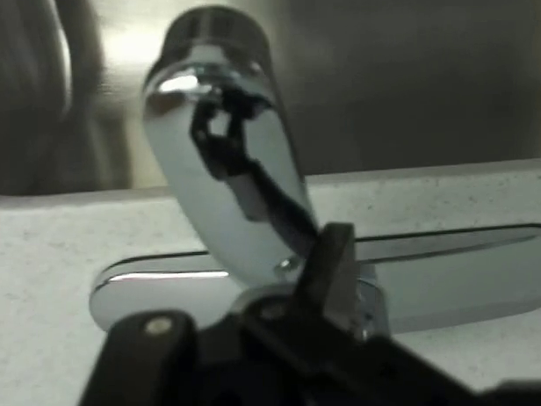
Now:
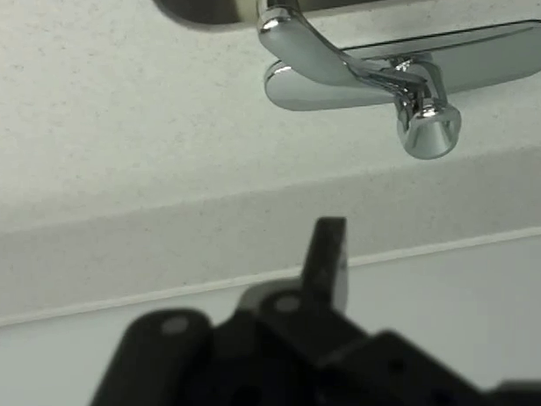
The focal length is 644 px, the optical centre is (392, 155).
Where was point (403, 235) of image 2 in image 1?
out of view
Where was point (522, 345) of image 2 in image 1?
out of view
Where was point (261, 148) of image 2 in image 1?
hidden
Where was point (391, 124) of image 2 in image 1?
hidden
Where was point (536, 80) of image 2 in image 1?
[537, 317]
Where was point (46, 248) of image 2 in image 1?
out of view
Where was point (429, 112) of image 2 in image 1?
hidden
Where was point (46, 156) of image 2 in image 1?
out of view
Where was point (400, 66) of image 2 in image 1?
hidden
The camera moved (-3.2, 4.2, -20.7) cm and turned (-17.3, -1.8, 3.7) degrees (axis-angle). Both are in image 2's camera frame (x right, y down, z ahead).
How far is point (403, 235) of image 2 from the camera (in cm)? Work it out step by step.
Match in image 1: out of view, so can't triangulate
Depth ≈ 62.1 cm
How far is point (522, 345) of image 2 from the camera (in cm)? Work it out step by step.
Match in image 1: out of view, so can't triangulate
Depth ≈ 56.2 cm
